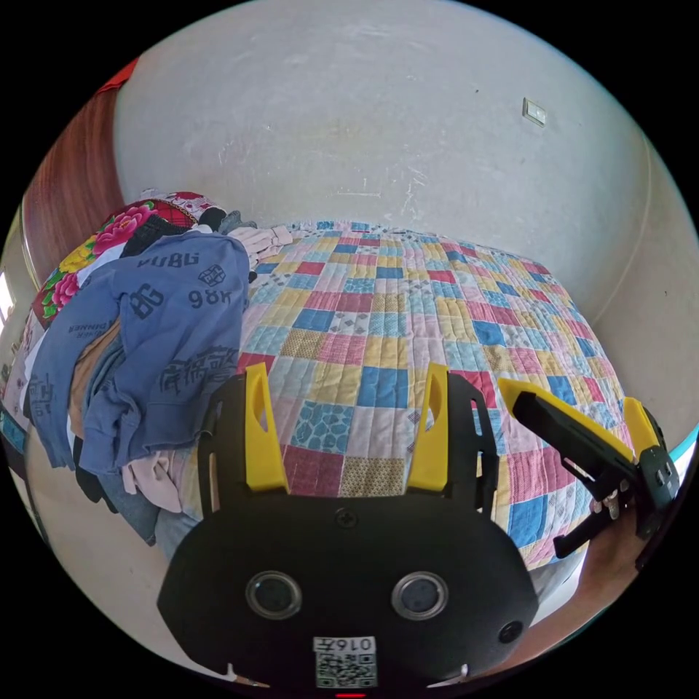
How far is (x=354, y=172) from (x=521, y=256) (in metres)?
0.77

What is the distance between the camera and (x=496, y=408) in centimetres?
25.9

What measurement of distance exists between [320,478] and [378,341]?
235mm

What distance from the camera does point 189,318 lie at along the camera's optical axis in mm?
295

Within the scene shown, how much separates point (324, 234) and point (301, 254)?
0.595ft

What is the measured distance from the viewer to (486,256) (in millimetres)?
614

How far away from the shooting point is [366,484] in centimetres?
20.9

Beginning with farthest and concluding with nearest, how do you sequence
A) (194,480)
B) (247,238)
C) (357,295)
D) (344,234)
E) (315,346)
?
(344,234), (247,238), (357,295), (315,346), (194,480)

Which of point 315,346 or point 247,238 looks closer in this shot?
point 315,346

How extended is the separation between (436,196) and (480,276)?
0.36 m

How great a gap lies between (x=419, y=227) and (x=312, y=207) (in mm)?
431

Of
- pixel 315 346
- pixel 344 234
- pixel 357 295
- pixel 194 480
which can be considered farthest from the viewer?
pixel 344 234

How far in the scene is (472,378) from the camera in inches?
11.72

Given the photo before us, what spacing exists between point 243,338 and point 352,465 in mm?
301

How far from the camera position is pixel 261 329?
0.38 metres

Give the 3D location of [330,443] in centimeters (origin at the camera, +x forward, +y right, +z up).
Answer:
(24.2, -2.8, -10.9)

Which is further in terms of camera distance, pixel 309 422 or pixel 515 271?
pixel 515 271

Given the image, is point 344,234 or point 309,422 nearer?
point 309,422

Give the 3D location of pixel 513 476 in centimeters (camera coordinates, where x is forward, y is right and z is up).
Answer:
(19.1, 21.1, -15.8)

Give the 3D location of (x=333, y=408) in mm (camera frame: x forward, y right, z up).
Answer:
(274, -28, -72)

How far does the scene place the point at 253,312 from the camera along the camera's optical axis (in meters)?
0.41

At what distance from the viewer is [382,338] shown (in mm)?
359

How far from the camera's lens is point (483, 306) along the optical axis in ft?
1.38
